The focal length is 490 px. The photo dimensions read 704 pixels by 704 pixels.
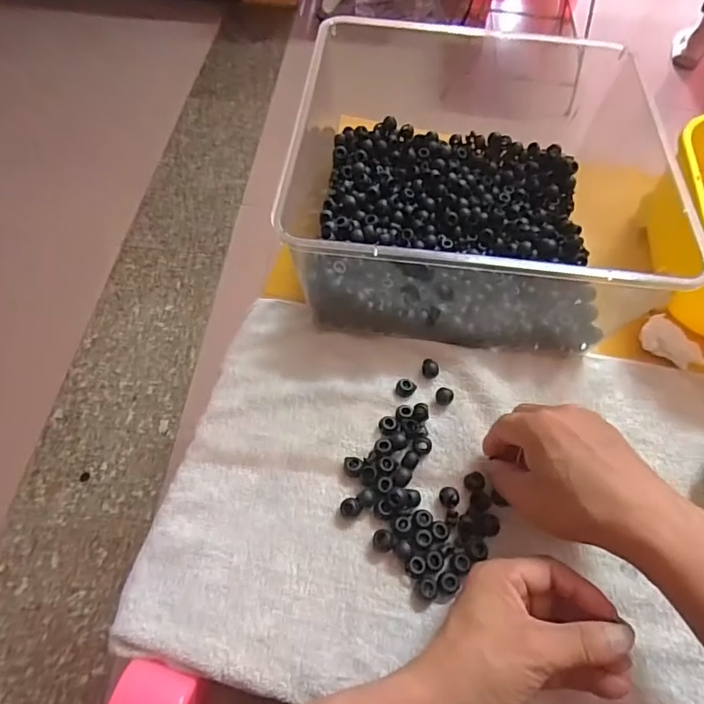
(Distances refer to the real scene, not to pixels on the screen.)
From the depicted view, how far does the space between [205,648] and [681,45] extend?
7.315 ft

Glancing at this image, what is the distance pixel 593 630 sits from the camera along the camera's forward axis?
0.283 metres

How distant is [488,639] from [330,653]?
11.4cm

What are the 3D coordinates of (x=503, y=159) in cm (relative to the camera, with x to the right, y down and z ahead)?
(17.3, -22.0, 56.2)

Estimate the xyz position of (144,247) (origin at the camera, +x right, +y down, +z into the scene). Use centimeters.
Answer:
(-49.0, -24.6, 116.1)

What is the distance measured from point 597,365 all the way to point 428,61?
174.3 centimetres

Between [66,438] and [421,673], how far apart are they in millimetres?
851

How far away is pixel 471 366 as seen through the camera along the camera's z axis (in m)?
0.436

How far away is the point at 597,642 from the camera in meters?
0.278

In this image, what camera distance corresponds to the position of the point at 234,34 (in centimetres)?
169.2

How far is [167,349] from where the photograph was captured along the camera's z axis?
1017 millimetres

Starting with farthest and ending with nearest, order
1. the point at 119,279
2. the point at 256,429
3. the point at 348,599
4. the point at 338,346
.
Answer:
the point at 119,279 → the point at 338,346 → the point at 256,429 → the point at 348,599

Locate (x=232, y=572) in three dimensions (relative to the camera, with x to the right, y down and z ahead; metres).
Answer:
(-0.085, 0.158, 0.351)

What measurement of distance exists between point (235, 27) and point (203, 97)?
41.5 centimetres

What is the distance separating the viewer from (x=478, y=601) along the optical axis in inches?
11.65

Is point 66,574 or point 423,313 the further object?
point 66,574

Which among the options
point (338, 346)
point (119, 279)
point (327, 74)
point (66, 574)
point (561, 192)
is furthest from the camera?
point (327, 74)

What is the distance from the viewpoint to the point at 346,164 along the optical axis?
1.710 feet

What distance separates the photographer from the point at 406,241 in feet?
1.614

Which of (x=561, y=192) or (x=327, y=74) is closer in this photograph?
(x=561, y=192)

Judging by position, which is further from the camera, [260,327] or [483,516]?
[260,327]

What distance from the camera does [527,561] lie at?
0.319 metres

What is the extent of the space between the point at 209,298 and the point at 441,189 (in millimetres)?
693
